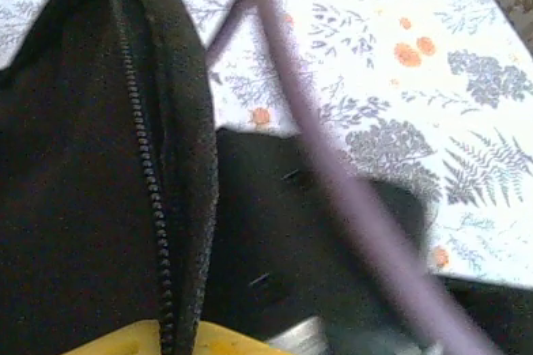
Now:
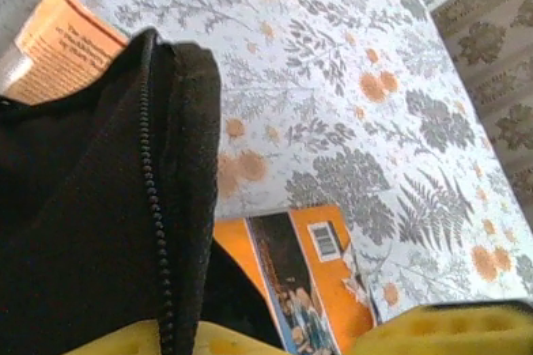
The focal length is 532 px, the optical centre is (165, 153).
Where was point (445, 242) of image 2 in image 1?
[502, 200]
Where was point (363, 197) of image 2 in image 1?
[403, 165]
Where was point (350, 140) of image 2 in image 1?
[385, 111]
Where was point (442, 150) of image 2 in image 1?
[494, 106]
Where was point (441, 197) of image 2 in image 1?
[495, 155]
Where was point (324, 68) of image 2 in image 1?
[352, 45]
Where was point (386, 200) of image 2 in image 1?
[430, 165]
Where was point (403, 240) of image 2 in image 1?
[451, 202]
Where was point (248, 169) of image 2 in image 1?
hidden
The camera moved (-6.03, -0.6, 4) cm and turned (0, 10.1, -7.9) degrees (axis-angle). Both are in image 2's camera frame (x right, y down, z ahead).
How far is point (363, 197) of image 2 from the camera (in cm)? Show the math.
Same point in image 1: (403, 165)
Lens distortion: small
Corrected for the turn = (403, 165) rotated by (0, -10.1, 7.9) degrees = (294, 189)
Parallax in x = 294 - 363 = -69 px
Pixels from centre = 294 - 165 = 129 px
Depth = (focal length * move right - pixels from centre * move ahead) / parallax = (532 * (-6.03) - 129 * 4) / (-69) = (-3207.96 - 516) / (-69) = -3723.96 / (-69) = 54.0 cm
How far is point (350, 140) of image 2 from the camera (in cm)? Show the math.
Same point in image 1: (385, 111)
Lens distortion: small
Corrected for the turn = (385, 111) rotated by (0, -10.1, 7.9) degrees = (285, 136)
Parallax in x = 285 - 350 = -65 px
Pixels from centre = 285 - 165 = 120 px
Depth = (focal length * move right - pixels from centre * move ahead) / parallax = (532 * (-6.03) - 120 * 4) / (-65) = (-3207.96 - 480) / (-65) = -3687.96 / (-65) = 56.7 cm
